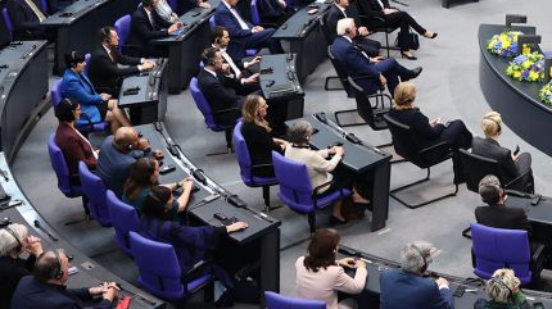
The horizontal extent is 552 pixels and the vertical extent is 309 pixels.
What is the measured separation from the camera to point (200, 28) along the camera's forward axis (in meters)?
14.2

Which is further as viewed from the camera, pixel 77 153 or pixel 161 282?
pixel 77 153

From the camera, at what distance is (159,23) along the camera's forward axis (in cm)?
1417

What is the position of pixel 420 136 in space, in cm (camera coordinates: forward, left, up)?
(1063, -138, 17)

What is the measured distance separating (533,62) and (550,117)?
3.11 ft

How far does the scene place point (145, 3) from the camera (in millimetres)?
13887

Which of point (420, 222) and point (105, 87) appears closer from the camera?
point (420, 222)

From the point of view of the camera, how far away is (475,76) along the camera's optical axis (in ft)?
45.8

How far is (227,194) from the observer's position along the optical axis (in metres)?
9.29

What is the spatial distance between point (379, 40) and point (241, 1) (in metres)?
2.12

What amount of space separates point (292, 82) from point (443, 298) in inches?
205

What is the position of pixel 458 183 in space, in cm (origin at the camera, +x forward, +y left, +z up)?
(1091, -180, -29)

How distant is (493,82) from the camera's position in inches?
498

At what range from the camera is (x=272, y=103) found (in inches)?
468

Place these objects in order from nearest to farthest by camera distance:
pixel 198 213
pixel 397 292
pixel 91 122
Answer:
pixel 397 292 → pixel 198 213 → pixel 91 122

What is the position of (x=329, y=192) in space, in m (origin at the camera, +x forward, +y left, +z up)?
(9.99, -0.48, -0.34)

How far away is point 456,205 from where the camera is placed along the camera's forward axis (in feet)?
34.8

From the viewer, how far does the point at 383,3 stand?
49.9ft

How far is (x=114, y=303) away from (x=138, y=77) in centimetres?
508

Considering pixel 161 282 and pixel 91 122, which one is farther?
pixel 91 122

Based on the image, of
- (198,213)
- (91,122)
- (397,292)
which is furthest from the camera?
(91,122)

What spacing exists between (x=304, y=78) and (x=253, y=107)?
414cm

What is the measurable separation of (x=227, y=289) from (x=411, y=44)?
6923 millimetres
